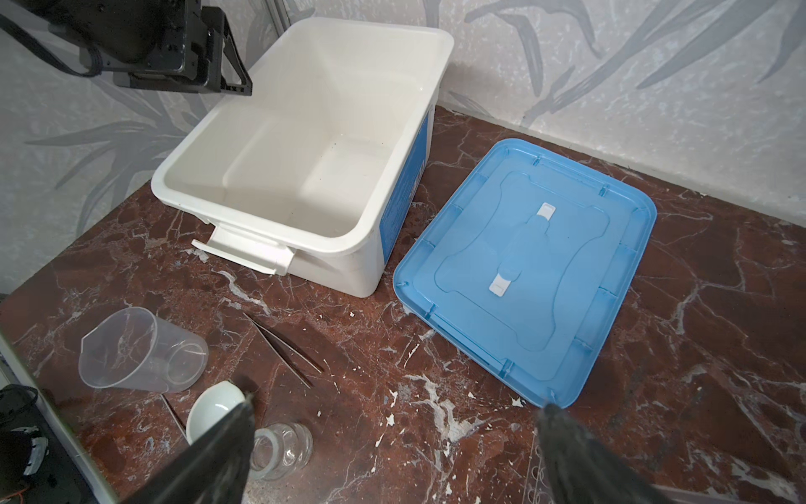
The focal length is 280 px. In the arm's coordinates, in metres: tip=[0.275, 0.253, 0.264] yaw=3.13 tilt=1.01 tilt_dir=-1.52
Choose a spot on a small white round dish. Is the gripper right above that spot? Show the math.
Small white round dish: at (222, 396)
Going straight down, the gripper lands at: (412, 431)
Error right in the image ≈ -0.217 m
Error up in the image ≈ 0.034 m
Image right, in the arm's axes = (cos(yaw), sin(yaw)) = (cos(3.13), sin(3.13)) = (-1.000, 0.012)
Image up, in the arm's axes = (-sin(yaw), cos(yaw)) = (-0.012, -1.000)
Move = error right × image right + error up × image up = -0.217 × (-1.000, 0.012) + 0.034 × (-0.012, -1.000) = (0.217, -0.037) m
Target = tip + move = (0.275, 0.253) + (0.217, -0.037) = (0.492, 0.216) m
Length of the move = √(0.217² + (-0.037)²) = 0.220 m
Lined up (within 0.02 m)? 0.220 ≥ 0.02, so no
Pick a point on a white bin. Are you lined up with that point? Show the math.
White bin: at (298, 166)
Going straight down, the gripper lands at: (412, 431)
Error right in the image ≈ -0.170 m
Error up in the image ≈ 0.352 m
Image right, in the arm's axes = (cos(yaw), sin(yaw)) = (cos(3.13), sin(3.13)) = (-1.000, 0.012)
Image up, in the arm's axes = (-sin(yaw), cos(yaw)) = (-0.012, -1.000)
Move = error right × image right + error up × image up = -0.170 × (-1.000, 0.012) + 0.352 × (-0.012, -1.000) = (0.166, -0.354) m
Target = tip + move = (0.275, 0.253) + (0.166, -0.354) = (0.441, -0.101) m
Length of the move = √(0.166² + (-0.354)²) = 0.391 m
Lined up (within 0.02 m)? 0.391 ≥ 0.02, so no
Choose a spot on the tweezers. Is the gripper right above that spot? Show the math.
Tweezers: at (264, 331)
Going straight down, the gripper lands at: (412, 431)
Error right in the image ≈ -0.193 m
Error up in the image ≈ 0.111 m
Image right, in the arm's axes = (cos(yaw), sin(yaw)) = (cos(3.13), sin(3.13)) = (-1.000, 0.012)
Image up, in the arm's axes = (-sin(yaw), cos(yaw)) = (-0.012, -1.000)
Move = error right × image right + error up × image up = -0.193 × (-1.000, 0.012) + 0.111 × (-0.012, -1.000) = (0.192, -0.113) m
Target = tip + move = (0.275, 0.253) + (0.192, -0.113) = (0.467, 0.140) m
Length of the move = √(0.192² + (-0.113)²) = 0.223 m
Lined up (within 0.02 m)? 0.223 ≥ 0.02, so no
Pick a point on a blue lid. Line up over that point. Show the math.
Blue lid: at (516, 271)
Going straight down, the gripper lands at: (412, 431)
Error right in the image ≈ 0.148 m
Error up in the image ≈ 0.171 m
Image right, in the arm's axes = (cos(yaw), sin(yaw)) = (cos(3.13), sin(3.13)) = (-1.000, 0.012)
Image up, in the arm's axes = (-sin(yaw), cos(yaw)) = (-0.012, -1.000)
Move = error right × image right + error up × image up = 0.148 × (-1.000, 0.012) + 0.171 × (-0.012, -1.000) = (-0.150, -0.169) m
Target = tip + move = (0.275, 0.253) + (-0.150, -0.169) = (0.125, 0.084) m
Length of the move = √((-0.150)² + (-0.169)²) = 0.226 m
Lined up to begin with (within 0.02 m)? 0.226 ≥ 0.02, so no
